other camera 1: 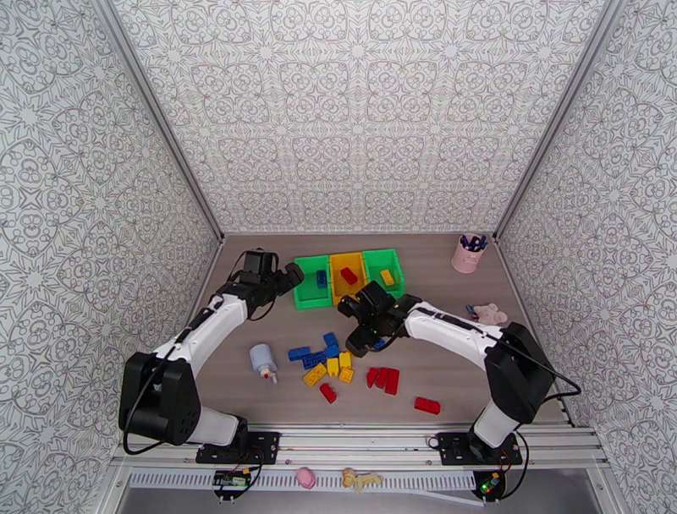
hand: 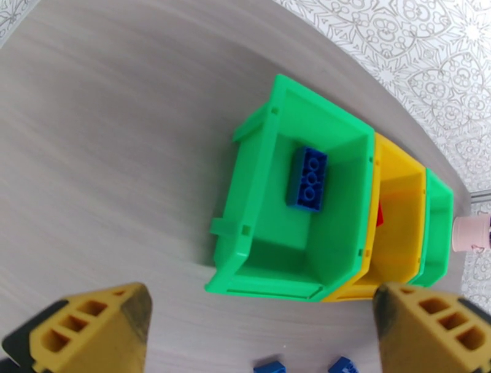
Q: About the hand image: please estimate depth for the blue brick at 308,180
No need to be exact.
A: 10 inches
